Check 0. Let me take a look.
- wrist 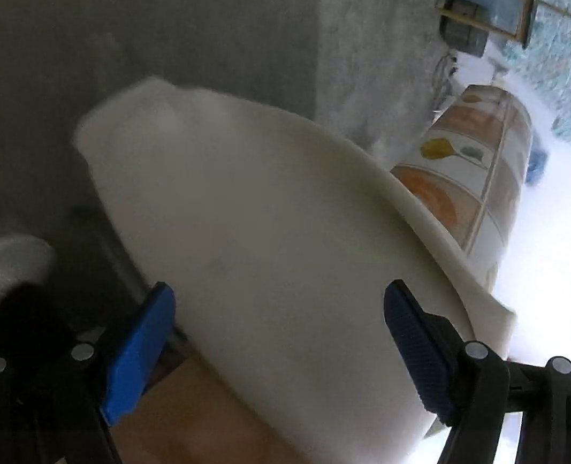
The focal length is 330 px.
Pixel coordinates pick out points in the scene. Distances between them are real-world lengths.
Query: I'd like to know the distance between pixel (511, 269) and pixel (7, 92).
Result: Approx. 284.9 centimeters
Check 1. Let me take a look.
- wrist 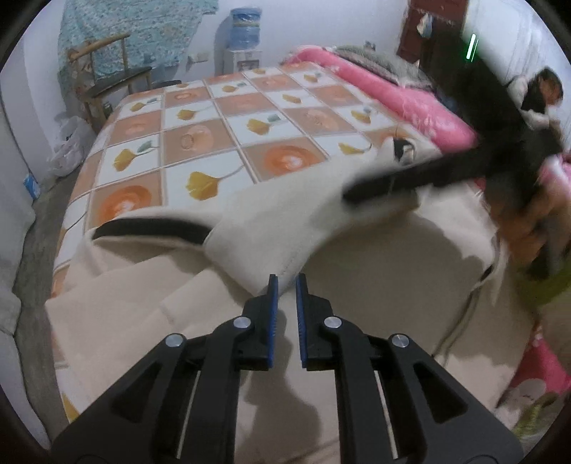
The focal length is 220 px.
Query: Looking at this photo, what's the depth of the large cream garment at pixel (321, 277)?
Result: Approx. 15.3 centimeters
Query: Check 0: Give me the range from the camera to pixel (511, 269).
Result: Approx. 214.8 centimeters
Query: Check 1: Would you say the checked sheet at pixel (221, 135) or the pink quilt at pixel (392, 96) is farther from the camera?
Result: The pink quilt
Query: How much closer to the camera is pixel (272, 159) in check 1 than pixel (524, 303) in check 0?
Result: 198.7 centimeters
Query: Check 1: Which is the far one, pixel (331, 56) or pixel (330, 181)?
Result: Pixel (331, 56)
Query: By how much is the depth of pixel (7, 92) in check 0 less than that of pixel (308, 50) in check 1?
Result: 36.2 centimeters
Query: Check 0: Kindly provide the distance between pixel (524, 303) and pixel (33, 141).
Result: Approx. 311.2 centimeters
